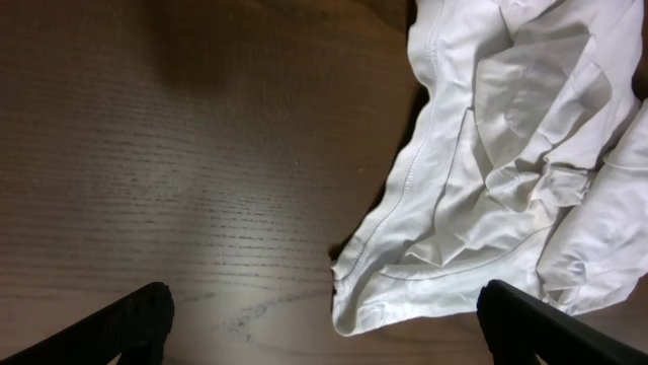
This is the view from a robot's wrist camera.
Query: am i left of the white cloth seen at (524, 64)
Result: yes
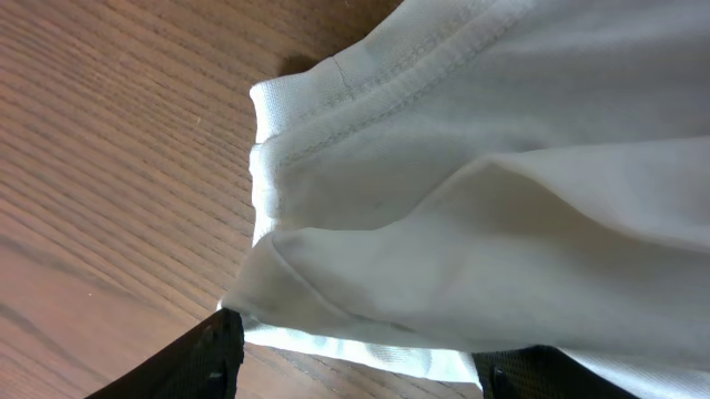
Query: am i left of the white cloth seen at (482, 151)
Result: yes
